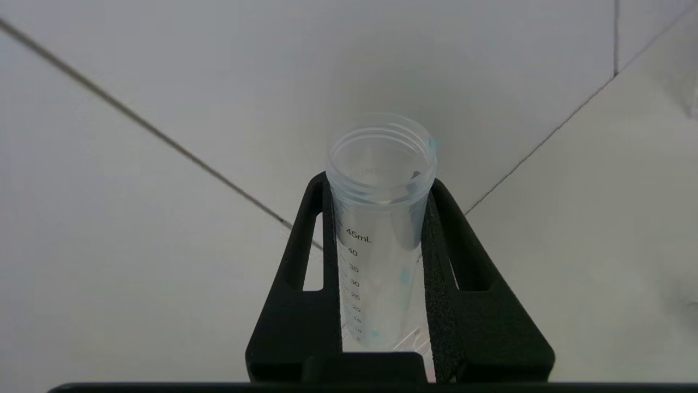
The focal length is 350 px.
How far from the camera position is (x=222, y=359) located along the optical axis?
38.6cm

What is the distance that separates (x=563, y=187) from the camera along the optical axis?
41.5 centimetres

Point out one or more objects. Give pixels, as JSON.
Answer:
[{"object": "clear graduated test tube", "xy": [382, 218]}]

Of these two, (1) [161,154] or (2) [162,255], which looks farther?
(2) [162,255]

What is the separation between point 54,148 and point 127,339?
0.608 feet

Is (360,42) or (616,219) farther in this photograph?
(616,219)

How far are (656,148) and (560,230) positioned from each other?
0.437ft

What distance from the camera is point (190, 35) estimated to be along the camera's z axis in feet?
0.73

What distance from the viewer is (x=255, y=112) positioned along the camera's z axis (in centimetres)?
26.6

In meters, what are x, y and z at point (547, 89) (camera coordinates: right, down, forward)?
(0.219, -0.113, 0.378)

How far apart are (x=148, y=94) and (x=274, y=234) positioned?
154 millimetres

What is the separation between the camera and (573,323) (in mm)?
340

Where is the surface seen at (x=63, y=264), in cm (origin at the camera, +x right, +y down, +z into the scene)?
(-21.9, 5.5, 27.0)

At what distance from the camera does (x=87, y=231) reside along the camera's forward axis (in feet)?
0.87

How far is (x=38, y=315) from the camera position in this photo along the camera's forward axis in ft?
0.92

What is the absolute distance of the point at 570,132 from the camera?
44.2cm

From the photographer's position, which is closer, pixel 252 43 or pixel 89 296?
pixel 252 43

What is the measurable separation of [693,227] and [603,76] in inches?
7.57
